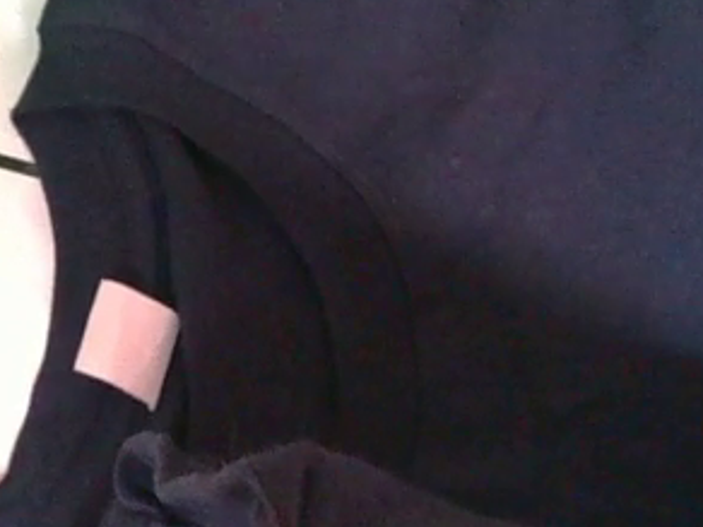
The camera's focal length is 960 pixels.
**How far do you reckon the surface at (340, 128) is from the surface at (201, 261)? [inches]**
Roughly 2.3 inches in a straight line.

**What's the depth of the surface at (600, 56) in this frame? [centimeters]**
I'd estimate 29.7 centimeters.

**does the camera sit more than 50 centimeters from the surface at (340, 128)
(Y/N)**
N

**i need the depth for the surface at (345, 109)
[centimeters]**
Maybe 27.8 centimeters.

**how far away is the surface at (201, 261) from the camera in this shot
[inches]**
Roughly 10.0 inches.

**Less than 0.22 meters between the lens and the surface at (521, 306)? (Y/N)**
N

